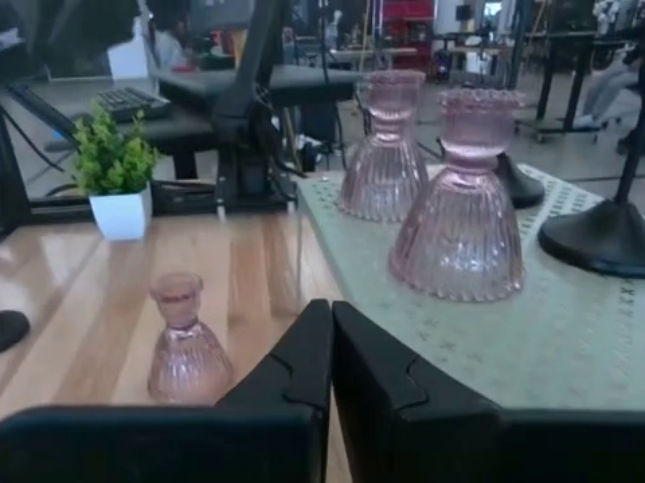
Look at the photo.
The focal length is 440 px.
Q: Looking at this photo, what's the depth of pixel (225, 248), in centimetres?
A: 55.6 cm
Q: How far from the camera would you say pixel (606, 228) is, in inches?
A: 9.7 in
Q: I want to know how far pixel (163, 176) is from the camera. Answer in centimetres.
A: 76.3 cm
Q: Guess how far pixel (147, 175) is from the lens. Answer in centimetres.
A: 54.7 cm
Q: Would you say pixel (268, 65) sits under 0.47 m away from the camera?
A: no
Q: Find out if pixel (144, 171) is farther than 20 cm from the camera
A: yes
